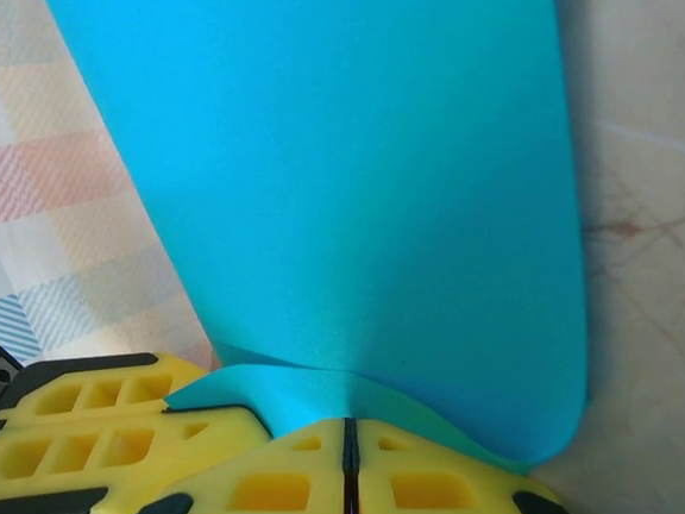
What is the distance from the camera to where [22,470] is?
4.26 inches

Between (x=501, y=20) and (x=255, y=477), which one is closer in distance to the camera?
(x=501, y=20)

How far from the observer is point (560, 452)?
0.060 metres

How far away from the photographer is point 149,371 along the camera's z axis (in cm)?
13.1

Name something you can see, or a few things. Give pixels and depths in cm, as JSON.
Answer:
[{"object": "sheet", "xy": [350, 182], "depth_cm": 6.8}]

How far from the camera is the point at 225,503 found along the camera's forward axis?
61 mm

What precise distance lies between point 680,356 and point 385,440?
4.7 cm

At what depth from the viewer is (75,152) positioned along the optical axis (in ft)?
0.561

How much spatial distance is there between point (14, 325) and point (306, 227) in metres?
0.644

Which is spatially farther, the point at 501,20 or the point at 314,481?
the point at 314,481

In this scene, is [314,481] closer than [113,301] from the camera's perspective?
Yes

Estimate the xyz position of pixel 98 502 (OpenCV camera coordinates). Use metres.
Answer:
(-0.050, 0.051, 0.095)

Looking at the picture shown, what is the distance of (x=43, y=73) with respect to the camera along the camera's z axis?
0.166 m

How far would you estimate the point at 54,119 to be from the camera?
0.176 m

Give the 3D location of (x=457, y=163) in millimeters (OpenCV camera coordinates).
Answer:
(13, -11, 55)

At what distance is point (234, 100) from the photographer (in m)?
0.079

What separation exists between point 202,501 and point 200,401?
0.059 metres

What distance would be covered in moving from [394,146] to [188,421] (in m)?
0.088
